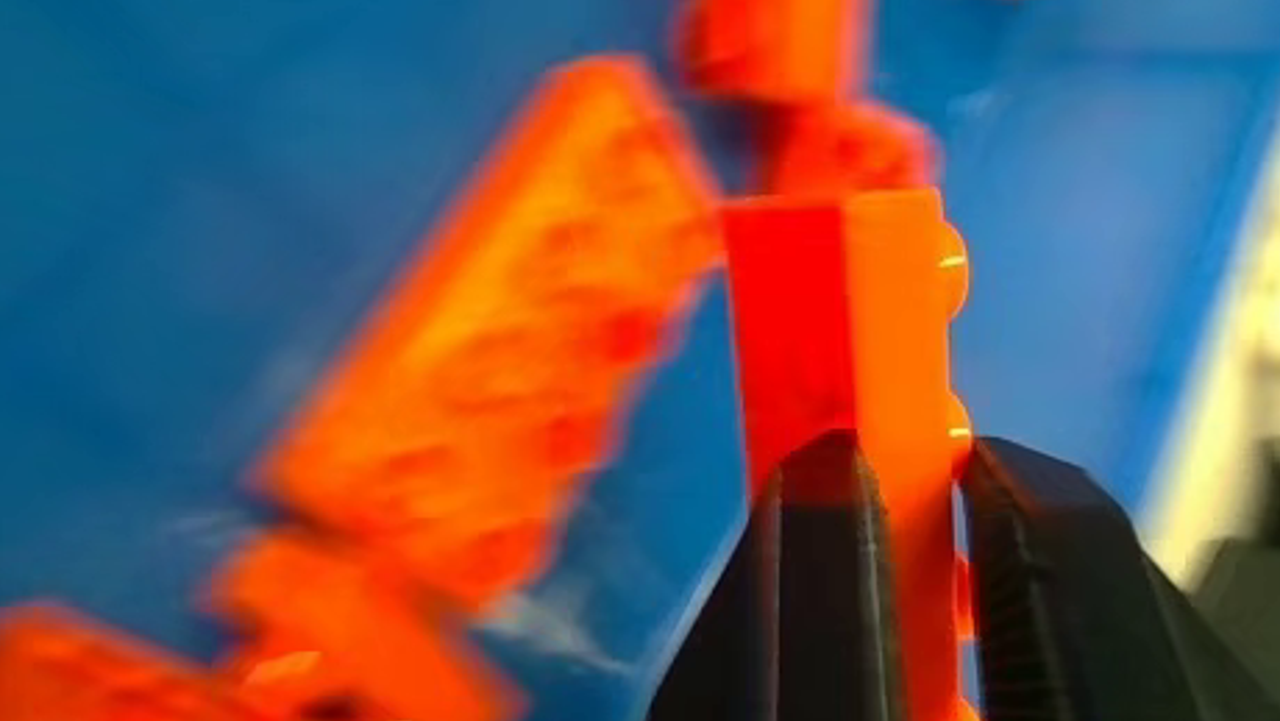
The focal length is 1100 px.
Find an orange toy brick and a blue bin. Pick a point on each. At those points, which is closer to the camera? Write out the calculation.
Orange toy brick: at (446, 441), depth: about 11.6 cm
Blue bin: at (68, 265), depth: about 9.3 cm
Compare the depths: 9.3 < 11.6
Closer to the camera: blue bin
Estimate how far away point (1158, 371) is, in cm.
16.8
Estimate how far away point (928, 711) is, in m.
0.10
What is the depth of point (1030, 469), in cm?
8.9
